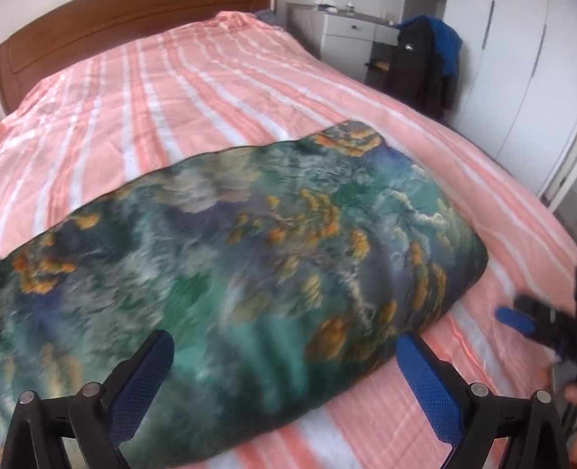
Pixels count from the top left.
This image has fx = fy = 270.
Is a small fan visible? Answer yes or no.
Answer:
no
The striped bedspread located at column 208, row 96 is less than 28 centimeters from camera, true? Answer yes or no. Don't guess: give n/a if it isn't shown.
Answer:
no
Distance of pixel column 79, row 170 from the lens in cm? Round it. Use a full sentence.
Answer:
From where the picture was taken, pixel column 79, row 170 is about 41 centimeters away.
